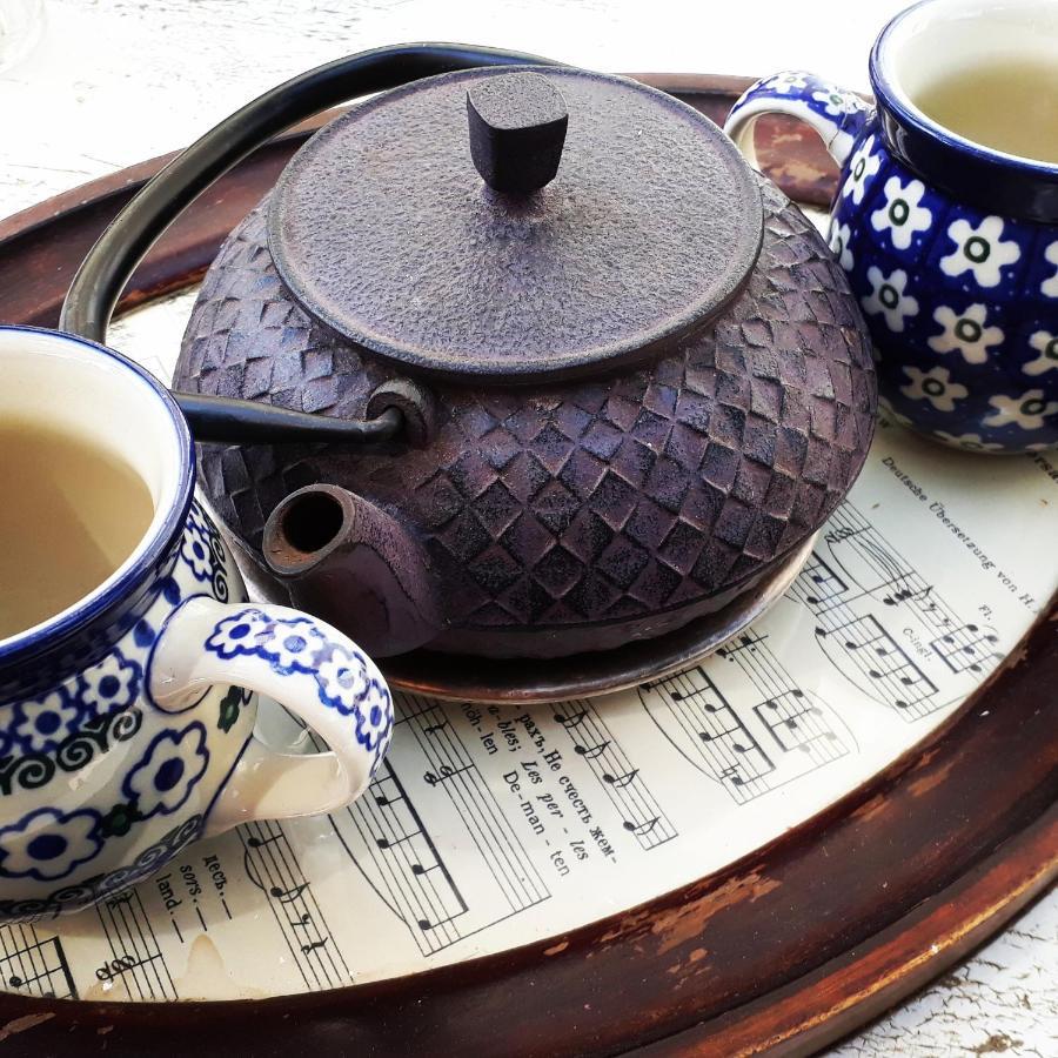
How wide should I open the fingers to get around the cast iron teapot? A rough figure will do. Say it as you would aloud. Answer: One hundred sixty millimetres
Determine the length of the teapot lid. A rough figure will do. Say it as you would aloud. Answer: Ninety-nine millimetres
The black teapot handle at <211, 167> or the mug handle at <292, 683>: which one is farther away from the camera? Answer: The black teapot handle
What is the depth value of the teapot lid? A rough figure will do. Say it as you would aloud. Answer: Three hundred sixty-four millimetres
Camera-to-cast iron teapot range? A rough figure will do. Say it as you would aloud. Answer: Three hundred forty-seven millimetres
